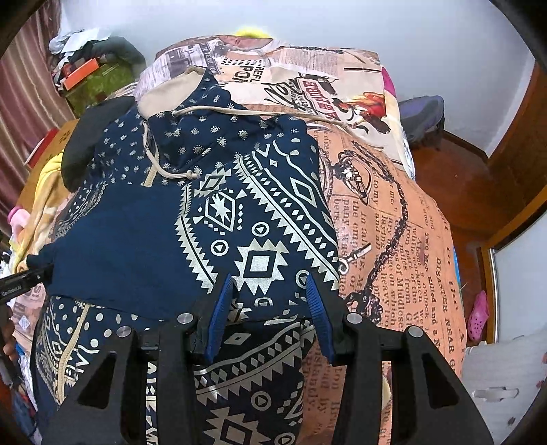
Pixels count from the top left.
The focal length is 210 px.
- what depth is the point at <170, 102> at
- It's about 0.255m away.
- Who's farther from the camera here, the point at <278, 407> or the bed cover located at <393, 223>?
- The farther one is the bed cover located at <393, 223>.
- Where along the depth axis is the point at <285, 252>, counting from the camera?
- Approximately 0.128m.
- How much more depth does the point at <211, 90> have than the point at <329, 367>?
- 0.111m behind.
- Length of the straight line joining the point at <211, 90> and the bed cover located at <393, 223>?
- Looks like 0.263m.
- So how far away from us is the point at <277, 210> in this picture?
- 0.142m or so.
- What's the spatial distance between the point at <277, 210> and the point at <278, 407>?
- Estimated: 0.123m.
